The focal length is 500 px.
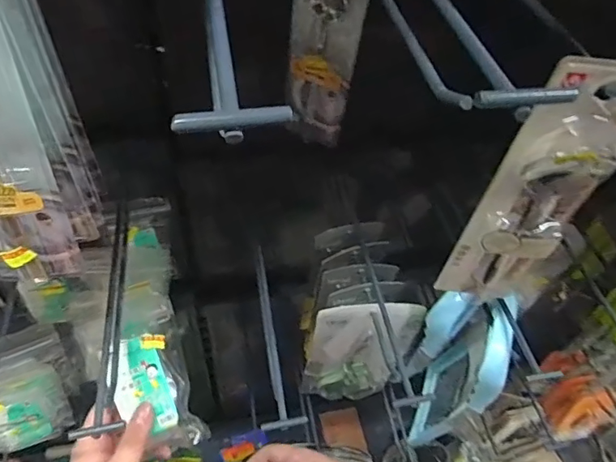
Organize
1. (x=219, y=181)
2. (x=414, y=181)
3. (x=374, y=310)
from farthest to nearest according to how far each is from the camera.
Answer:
(x=219, y=181) → (x=414, y=181) → (x=374, y=310)

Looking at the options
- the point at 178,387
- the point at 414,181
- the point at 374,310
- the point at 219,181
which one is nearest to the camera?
the point at 178,387

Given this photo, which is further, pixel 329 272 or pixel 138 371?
pixel 329 272

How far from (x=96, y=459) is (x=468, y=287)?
358mm

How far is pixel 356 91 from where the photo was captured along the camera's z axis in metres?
0.690

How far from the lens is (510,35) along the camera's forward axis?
32.6 centimetres

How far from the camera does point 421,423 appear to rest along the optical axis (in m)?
0.683

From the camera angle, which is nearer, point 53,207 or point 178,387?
point 53,207

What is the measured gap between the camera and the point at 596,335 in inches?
32.44

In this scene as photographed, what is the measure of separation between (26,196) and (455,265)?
1.034 feet

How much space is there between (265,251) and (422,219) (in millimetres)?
323

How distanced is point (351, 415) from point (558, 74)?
1.228 meters

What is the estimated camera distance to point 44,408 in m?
0.473

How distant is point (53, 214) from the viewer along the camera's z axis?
0.279m

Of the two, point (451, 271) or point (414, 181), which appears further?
point (414, 181)

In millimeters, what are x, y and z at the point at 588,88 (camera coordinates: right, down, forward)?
(148, -75, 264)

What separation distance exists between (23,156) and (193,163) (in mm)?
656

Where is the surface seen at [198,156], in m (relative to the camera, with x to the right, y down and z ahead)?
(-0.194, -0.133, 0.878)

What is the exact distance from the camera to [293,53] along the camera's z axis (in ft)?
1.539

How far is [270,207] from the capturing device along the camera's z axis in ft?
2.896

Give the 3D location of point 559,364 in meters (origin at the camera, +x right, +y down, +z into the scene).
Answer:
(0.431, 0.228, 0.872)

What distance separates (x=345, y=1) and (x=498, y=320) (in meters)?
0.339

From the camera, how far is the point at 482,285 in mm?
423
